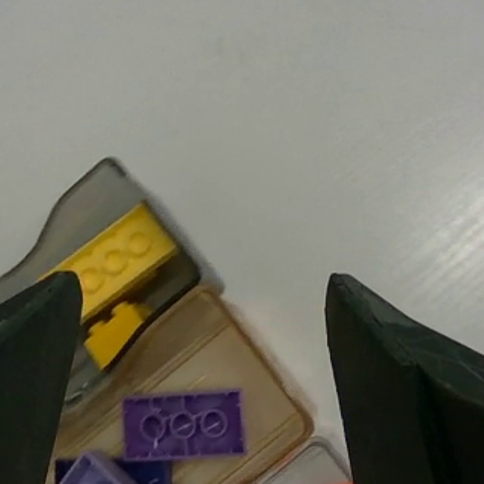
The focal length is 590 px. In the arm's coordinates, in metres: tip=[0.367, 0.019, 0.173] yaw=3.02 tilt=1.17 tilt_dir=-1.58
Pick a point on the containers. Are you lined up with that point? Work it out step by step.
Containers: at (257, 373)
Spot straight below the gripper: (295, 336)
Gap right in the picture ≈ -0.021 m
Gap up in the picture ≈ -0.019 m
Picture right, in the arm's axes = (cos(yaw), sin(yaw)) = (cos(3.02), sin(3.02)) = (-0.993, 0.121)
Picture up, in the arm's axes = (-sin(yaw), cos(yaw)) = (-0.121, -0.993)
Move = gap right × picture right + gap up × picture up = -0.021 × (-0.993, 0.121) + (-0.019) × (-0.121, -0.993) = (0.023, 0.016) m
Target = tip + move = (0.367, 0.019) + (0.023, 0.016) = (0.390, 0.035) m
Length of the move = √(0.023² + 0.016²) = 0.028 m
Lined up (within 0.02 m)? 0.028 ≥ 0.02, so no
